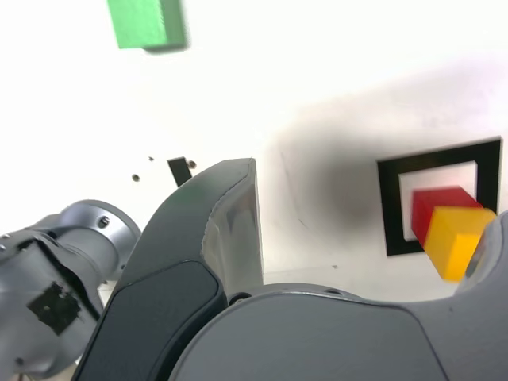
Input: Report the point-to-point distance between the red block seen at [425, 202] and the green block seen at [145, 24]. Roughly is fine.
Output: 258 millimeters.
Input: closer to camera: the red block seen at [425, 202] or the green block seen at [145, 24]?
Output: The green block.
